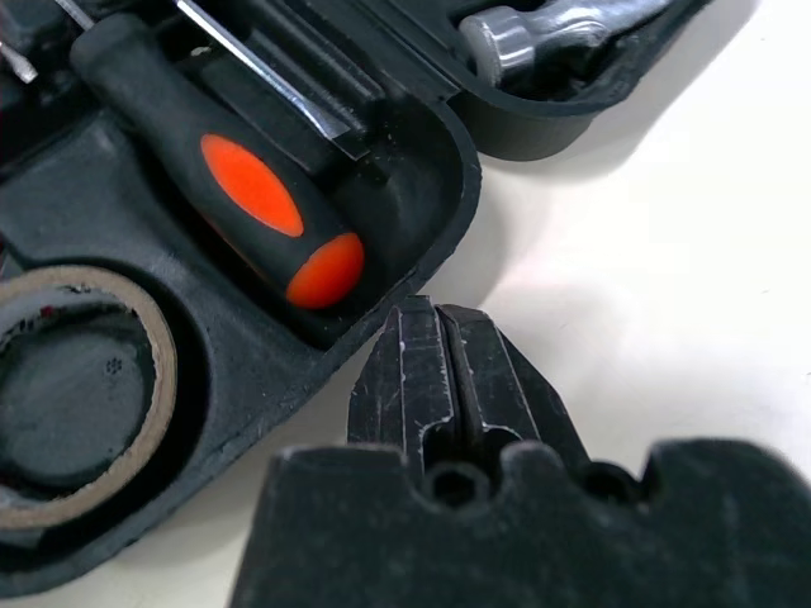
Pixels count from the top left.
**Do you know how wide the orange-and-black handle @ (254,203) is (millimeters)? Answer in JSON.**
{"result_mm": 24}

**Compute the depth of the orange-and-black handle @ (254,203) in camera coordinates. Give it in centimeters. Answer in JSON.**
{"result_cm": 12}

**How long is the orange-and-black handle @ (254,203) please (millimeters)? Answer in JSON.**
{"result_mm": 96}

